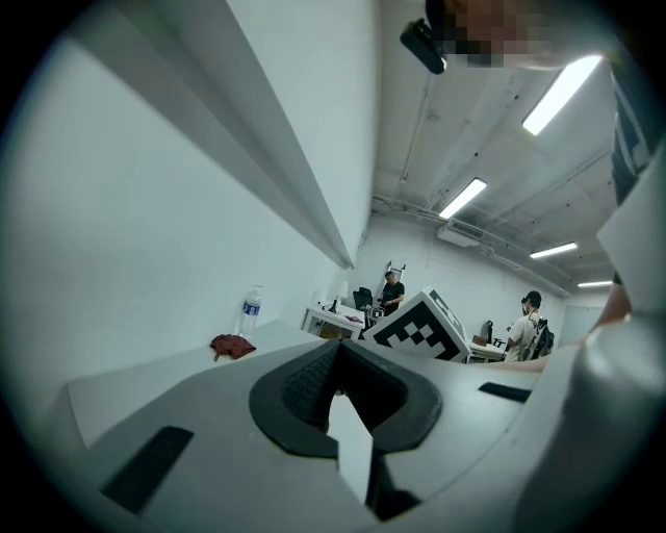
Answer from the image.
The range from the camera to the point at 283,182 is 59.6 cm.
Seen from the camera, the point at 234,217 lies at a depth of 43.5 cm.
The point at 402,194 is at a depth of 280.4 cm.
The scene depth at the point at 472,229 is 262.3 cm.
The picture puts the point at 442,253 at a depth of 331.6 cm.
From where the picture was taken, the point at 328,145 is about 54.3 cm away.
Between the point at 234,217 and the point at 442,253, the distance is 409.9 cm.
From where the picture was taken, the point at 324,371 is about 8.6 cm away.
